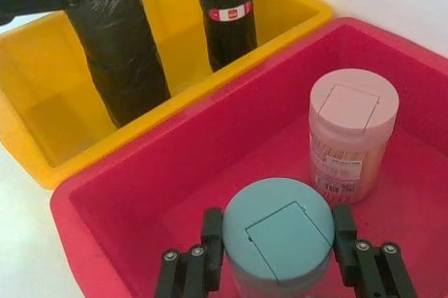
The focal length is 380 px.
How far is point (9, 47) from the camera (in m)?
0.303
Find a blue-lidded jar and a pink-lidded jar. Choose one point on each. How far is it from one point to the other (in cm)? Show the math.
Blue-lidded jar: at (276, 227), depth ≈ 15.6 cm
Pink-lidded jar: at (350, 131), depth ≈ 20.1 cm
Gap across the image ≈ 5.7 cm
Depth gap = 20.1 - 15.6 = 4.5 cm
Total distance = sqrt(gap across the image^2 + depth gap^2) = sqrt(5.7^2 + 4.5^2) = 7.3 cm
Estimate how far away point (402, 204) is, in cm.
25.6
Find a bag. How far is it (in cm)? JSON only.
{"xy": [102, 19], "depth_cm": 23.3}
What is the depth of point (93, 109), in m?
0.338
